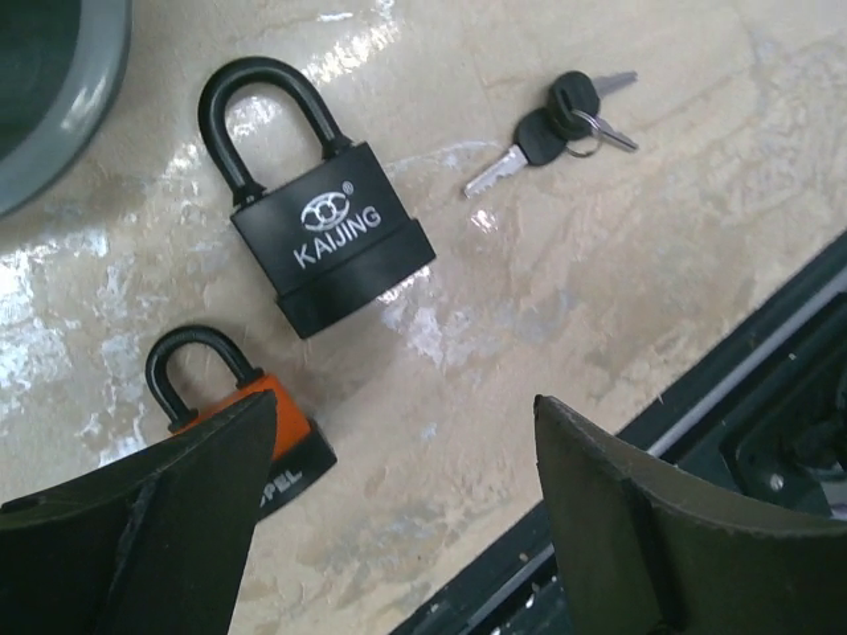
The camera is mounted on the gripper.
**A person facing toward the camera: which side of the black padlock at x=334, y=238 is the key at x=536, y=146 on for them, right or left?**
Left.

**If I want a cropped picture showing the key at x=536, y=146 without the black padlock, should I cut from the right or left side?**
Left.

